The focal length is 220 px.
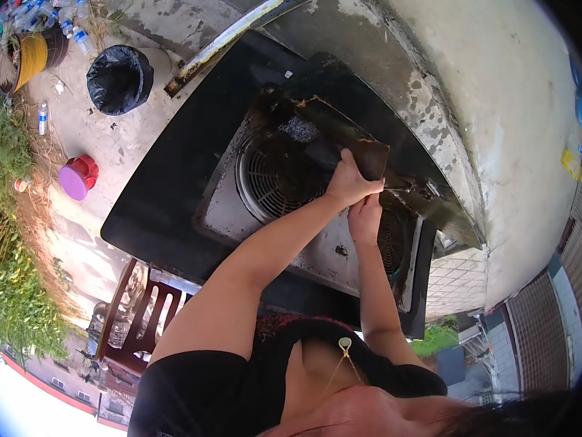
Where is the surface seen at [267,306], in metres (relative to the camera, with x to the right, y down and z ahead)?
(-0.035, 0.138, 0.329)

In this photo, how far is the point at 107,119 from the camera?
0.756 metres

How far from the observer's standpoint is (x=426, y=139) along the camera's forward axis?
748mm

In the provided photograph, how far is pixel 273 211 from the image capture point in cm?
43.6

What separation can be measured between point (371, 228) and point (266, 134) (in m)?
0.287

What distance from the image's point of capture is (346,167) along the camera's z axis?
1.248ft

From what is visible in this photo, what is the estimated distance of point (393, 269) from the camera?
0.614 m

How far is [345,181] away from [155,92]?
2.930 feet

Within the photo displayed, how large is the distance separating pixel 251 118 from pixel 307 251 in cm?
30.6

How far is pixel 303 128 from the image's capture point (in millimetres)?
450

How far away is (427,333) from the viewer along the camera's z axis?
314.6cm

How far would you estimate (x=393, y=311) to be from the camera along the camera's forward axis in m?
0.376

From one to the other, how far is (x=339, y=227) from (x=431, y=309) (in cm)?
247.9

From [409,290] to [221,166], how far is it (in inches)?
25.66

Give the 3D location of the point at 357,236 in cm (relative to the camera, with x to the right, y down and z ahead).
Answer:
(12.1, 3.2, 39.6)

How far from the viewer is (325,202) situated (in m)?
0.361

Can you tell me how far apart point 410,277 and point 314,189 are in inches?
18.08

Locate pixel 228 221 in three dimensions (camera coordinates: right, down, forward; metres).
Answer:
(-0.110, 0.004, 0.384)
